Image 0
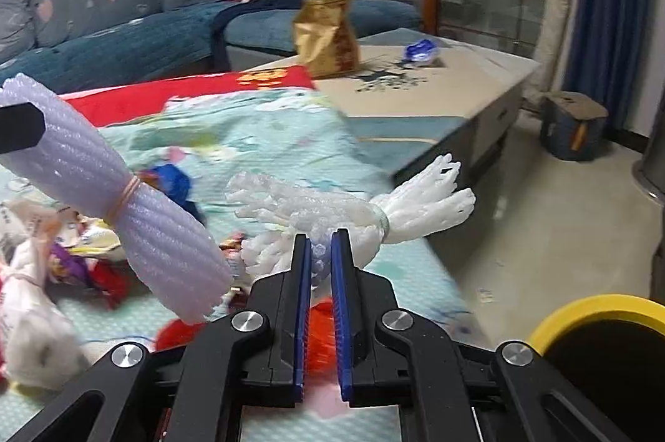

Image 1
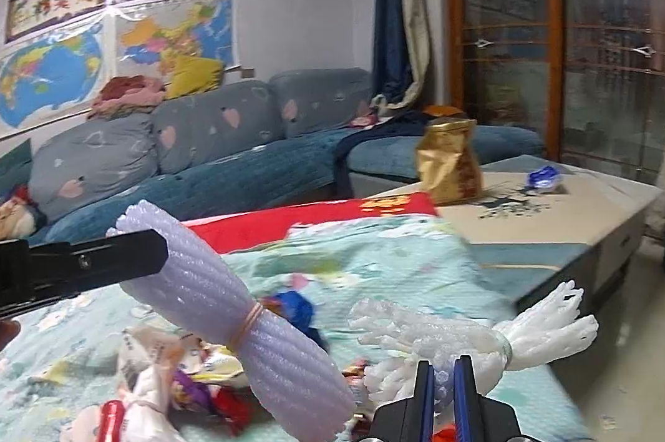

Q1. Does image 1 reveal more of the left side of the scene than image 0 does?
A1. yes

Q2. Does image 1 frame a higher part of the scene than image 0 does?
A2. yes

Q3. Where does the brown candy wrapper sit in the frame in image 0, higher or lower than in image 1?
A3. higher

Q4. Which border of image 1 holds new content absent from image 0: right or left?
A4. left

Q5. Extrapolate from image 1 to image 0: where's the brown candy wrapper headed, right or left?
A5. left

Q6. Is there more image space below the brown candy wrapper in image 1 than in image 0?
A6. no

